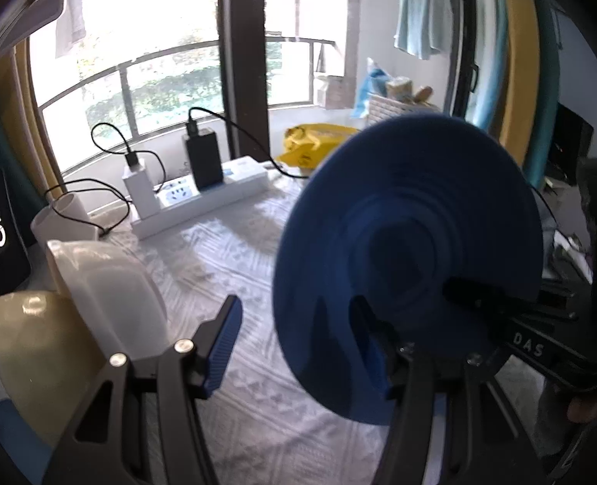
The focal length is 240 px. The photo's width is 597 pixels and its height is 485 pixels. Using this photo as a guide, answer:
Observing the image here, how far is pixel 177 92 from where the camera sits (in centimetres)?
98.6

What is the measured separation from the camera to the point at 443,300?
151 mm

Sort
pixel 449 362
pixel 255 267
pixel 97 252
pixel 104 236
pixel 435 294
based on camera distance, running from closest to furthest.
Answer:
1. pixel 449 362
2. pixel 97 252
3. pixel 435 294
4. pixel 255 267
5. pixel 104 236

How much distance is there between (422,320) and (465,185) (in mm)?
102

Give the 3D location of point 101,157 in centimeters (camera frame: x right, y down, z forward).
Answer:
(-141.4, -61.6, 118.2)

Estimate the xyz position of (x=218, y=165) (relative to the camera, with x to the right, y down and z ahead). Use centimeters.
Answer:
(-9.5, -9.3, 26.1)

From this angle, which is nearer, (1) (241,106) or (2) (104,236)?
(2) (104,236)

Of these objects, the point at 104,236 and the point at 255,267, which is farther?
the point at 104,236

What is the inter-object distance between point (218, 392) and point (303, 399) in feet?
0.190

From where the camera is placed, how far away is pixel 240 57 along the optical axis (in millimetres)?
299

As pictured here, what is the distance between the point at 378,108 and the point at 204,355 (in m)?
0.403

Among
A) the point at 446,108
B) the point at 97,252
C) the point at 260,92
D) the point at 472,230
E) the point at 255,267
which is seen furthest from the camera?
the point at 446,108

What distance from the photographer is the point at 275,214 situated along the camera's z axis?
0.889 feet

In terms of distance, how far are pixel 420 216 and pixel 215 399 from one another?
190 millimetres

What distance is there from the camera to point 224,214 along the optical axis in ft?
0.888

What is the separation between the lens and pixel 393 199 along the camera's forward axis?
0.145 m

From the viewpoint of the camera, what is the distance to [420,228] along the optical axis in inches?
6.11

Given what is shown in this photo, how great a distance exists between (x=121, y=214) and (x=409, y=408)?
1.208ft

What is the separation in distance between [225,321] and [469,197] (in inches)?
6.05

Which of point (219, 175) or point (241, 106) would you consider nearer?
point (219, 175)

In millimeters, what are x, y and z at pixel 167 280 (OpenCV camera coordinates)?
(-125, 36, 200)

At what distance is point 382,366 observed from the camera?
70 mm

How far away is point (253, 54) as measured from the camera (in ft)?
0.999
